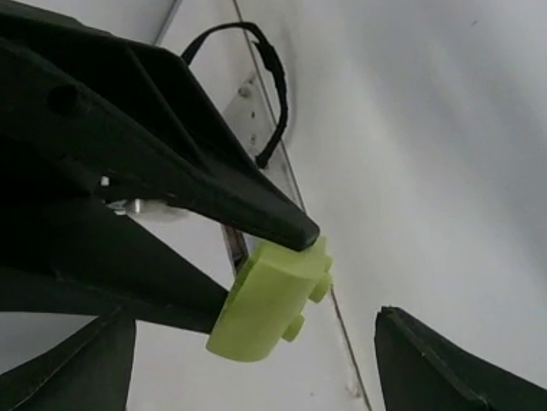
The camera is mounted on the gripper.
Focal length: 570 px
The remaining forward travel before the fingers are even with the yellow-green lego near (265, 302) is 0.7 centimetres.
